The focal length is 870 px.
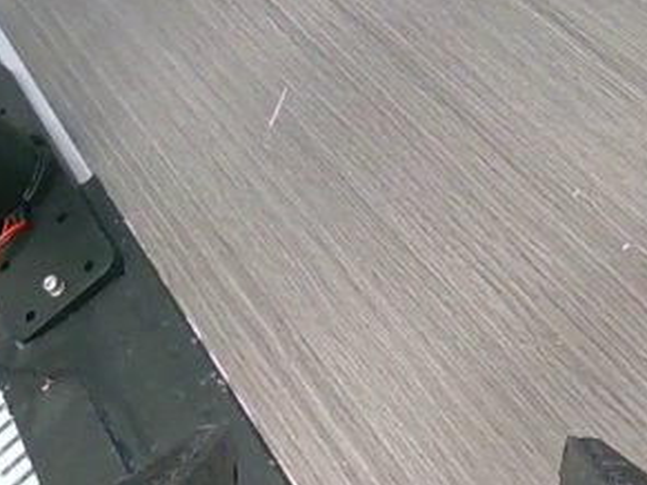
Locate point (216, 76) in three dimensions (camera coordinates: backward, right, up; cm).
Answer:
(-49.8, -5.7, 8.9)

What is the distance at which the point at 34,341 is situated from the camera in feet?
1.515

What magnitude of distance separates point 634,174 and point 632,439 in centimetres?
11.6

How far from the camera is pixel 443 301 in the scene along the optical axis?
0.377 metres

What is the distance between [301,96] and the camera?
465 mm

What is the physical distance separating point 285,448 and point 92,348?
0.126 m

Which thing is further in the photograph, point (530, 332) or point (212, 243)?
point (212, 243)

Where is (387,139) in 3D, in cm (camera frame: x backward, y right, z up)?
(-42.9, 3.2, 4.9)

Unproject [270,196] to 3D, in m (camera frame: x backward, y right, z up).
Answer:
(-0.443, -0.026, 0.022)

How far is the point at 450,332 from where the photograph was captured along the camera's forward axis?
368 mm

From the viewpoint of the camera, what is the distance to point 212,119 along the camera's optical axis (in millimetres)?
484

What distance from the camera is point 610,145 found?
1.237 feet

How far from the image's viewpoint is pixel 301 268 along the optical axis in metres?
0.416

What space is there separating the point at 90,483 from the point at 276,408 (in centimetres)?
9.7

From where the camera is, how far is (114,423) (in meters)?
0.418

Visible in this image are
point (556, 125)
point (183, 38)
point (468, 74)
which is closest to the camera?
point (556, 125)

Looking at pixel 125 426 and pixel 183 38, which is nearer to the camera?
pixel 125 426

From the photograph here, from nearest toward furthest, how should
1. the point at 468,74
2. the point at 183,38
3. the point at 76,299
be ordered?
the point at 468,74 < the point at 76,299 < the point at 183,38

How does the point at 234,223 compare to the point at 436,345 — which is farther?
the point at 234,223

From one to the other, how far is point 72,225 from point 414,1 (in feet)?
0.702

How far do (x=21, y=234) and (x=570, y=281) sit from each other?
0.298 metres

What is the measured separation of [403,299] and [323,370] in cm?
4.8

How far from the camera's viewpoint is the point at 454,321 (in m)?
0.370
